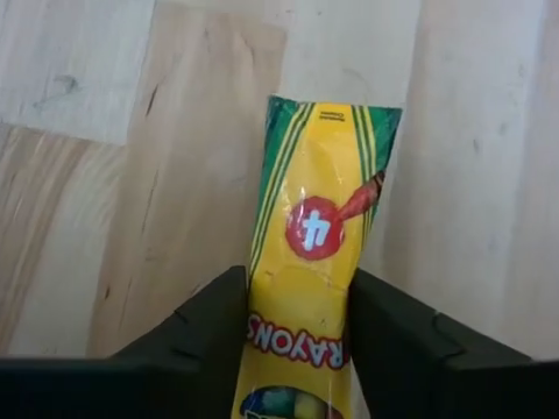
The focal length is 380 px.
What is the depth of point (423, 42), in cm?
13.0
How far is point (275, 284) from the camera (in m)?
0.09
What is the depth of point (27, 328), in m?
0.11
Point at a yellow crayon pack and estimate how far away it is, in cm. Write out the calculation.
Position in the image: (328, 139)
Endpoints: (251, 255), (355, 268)
Apparent size = √((355 - 251)² + (268 - 255)²) = 105 px
Actual size ≈ 2.6 cm
Depth = focal length × actual size / apparent size = 380 × 2.6 / 105 = 9.4 cm
